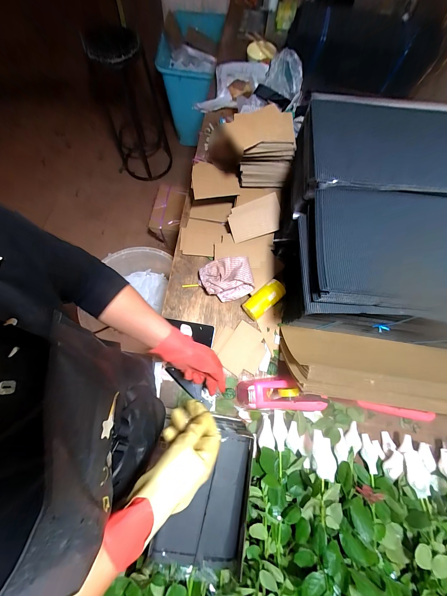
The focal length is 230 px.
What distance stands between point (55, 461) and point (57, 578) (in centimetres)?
10.7

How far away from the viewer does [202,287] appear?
2.306 ft

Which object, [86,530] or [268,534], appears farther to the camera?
[268,534]

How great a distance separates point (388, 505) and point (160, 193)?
5.478 ft

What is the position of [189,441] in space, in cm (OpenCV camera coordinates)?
(-5.1, 21.3, 34.2)

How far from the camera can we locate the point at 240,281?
63.5cm

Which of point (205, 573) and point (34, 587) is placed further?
point (205, 573)

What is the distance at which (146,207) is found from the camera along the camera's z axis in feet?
5.80

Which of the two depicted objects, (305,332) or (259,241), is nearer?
(305,332)

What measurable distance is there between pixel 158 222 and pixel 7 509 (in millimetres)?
1404

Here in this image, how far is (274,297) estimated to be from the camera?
64.4 centimetres

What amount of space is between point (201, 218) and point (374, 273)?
0.54 m

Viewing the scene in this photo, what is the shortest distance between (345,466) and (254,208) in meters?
0.70

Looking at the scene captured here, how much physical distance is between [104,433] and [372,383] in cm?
48.3

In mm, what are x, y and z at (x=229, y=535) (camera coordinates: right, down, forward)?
(10, 409, 398)

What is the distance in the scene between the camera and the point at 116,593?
392mm

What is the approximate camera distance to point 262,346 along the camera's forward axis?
651 mm

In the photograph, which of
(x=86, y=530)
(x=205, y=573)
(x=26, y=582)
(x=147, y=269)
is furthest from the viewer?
(x=147, y=269)

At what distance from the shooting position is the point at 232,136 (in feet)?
1.88

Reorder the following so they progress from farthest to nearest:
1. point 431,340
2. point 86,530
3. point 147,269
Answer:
point 147,269
point 431,340
point 86,530

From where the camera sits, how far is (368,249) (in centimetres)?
52.5

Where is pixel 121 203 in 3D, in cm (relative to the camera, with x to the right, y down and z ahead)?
(-82.3, -76.7, 185.1)

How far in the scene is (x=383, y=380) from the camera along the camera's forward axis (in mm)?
480
